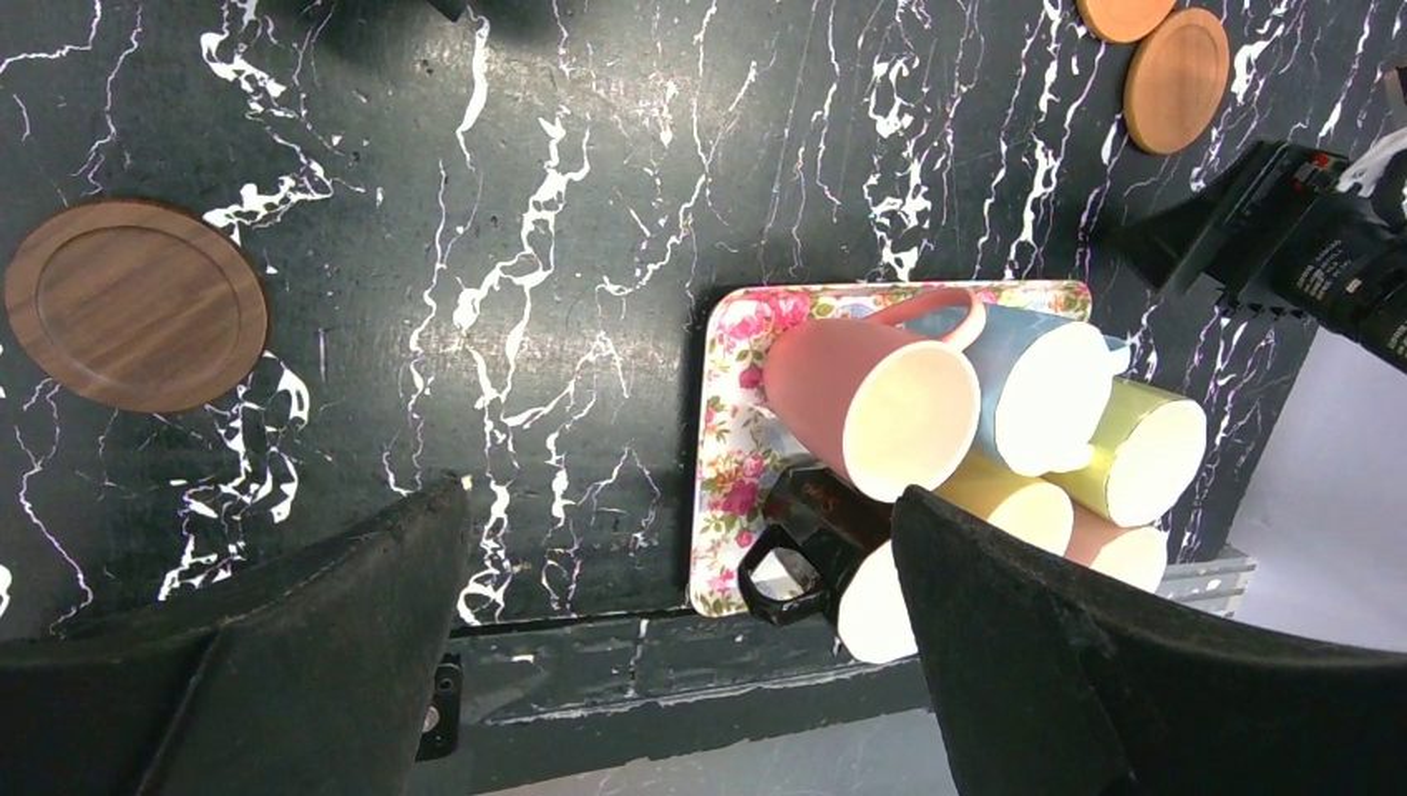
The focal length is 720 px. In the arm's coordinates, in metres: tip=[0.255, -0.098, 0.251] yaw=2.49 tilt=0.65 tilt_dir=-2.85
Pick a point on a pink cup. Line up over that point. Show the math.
Pink cup: at (871, 385)
Where the gripper would land: (488, 282)
Gap right in the picture ≈ 0.152 m
Gap up in the picture ≈ -0.040 m
Picture right, in the arm's axes = (cos(yaw), sin(yaw)) = (cos(2.49), sin(2.49)) = (-0.795, 0.606)
Picture up, in the arm's axes = (-sin(yaw), cos(yaw)) = (-0.606, -0.795)
Move = gap right * picture right + gap up * picture up = 0.152 * (-0.795, 0.606) + (-0.040) * (-0.606, -0.795) = (-0.097, 0.124) m
New position = tip + move = (0.255, -0.098) + (-0.097, 0.124) = (0.158, 0.026) m
Length of the move = sqrt((-0.097)^2 + 0.124^2) = 0.157 m
Lined up already (within 0.02 m)? 0.157 >= 0.02, so no
